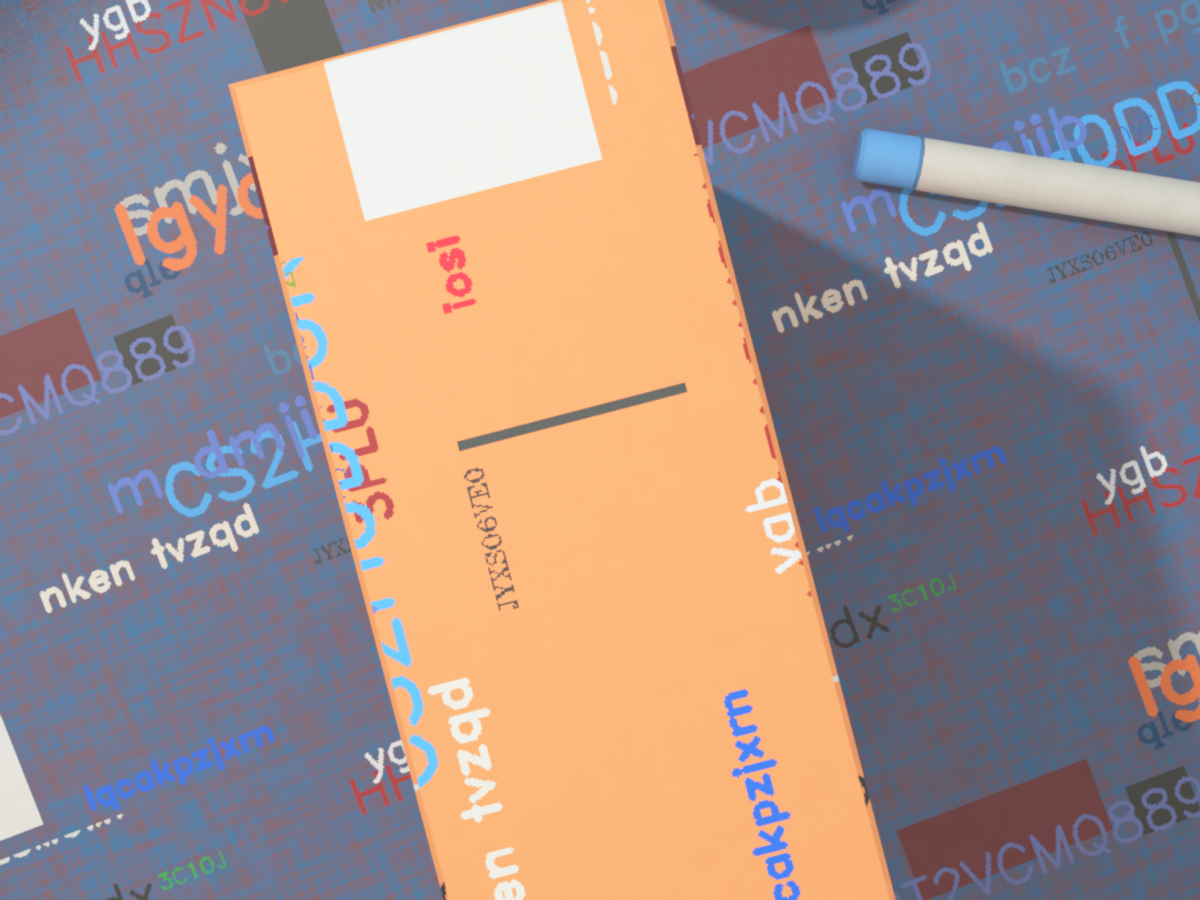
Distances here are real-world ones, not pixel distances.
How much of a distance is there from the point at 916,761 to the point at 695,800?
230mm

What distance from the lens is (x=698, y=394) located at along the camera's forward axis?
29.7 centimetres

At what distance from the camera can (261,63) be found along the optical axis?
51.4 centimetres

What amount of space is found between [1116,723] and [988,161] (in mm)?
133

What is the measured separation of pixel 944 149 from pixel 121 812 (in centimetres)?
24.2

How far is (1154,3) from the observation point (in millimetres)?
513

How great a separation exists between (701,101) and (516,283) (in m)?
0.228

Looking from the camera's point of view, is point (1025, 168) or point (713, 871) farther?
point (1025, 168)

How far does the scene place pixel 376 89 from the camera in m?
0.295

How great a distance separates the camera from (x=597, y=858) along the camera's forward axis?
0.299 meters

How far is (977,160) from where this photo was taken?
1.650 feet

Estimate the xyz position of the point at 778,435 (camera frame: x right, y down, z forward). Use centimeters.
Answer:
(4.1, -0.3, 51.6)

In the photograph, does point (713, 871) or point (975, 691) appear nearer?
point (713, 871)

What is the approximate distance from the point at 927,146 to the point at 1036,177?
2.5cm

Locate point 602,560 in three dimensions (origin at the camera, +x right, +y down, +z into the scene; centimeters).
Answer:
(0.0, 1.5, 29.8)

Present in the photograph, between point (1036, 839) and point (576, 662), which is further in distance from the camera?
point (1036, 839)

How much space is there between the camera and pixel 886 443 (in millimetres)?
517

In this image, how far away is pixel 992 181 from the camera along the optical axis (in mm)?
503

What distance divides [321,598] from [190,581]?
0.100ft

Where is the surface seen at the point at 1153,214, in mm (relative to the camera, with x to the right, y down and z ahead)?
(125, -53, 504)

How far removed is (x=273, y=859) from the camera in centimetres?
52.0
